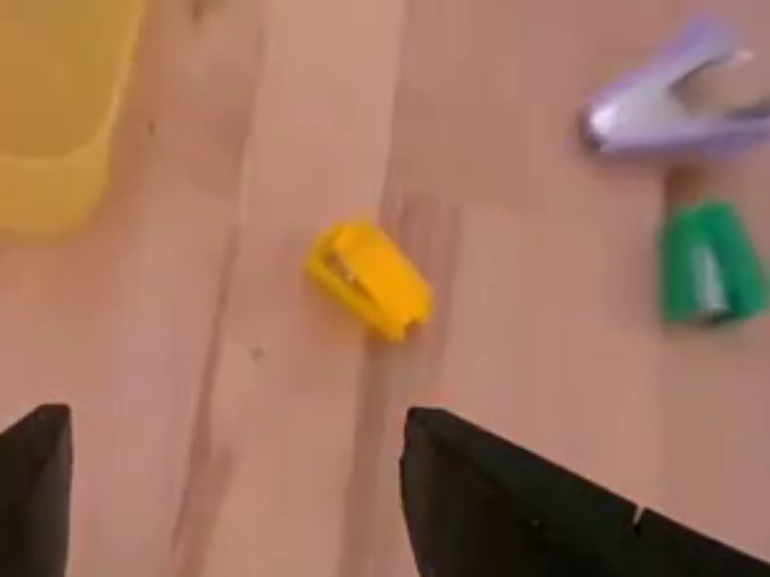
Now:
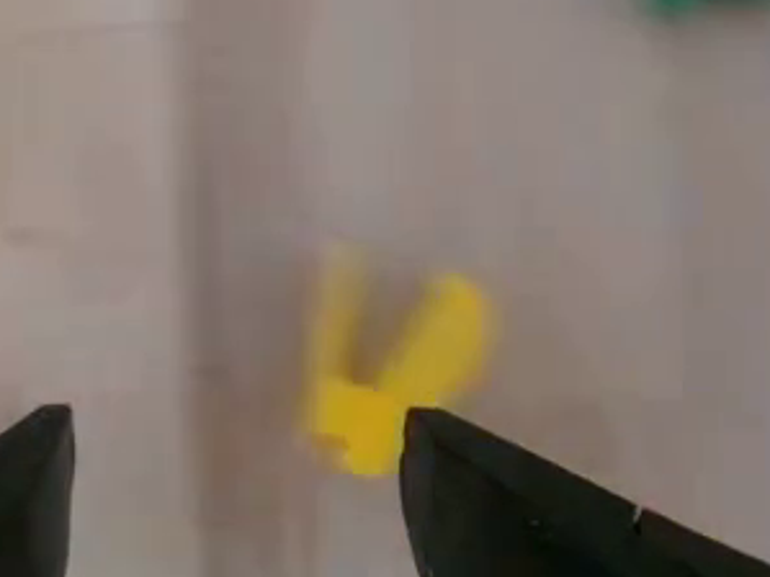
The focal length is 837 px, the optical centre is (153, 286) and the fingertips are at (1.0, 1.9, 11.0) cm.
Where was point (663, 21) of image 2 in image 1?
[661, 333]
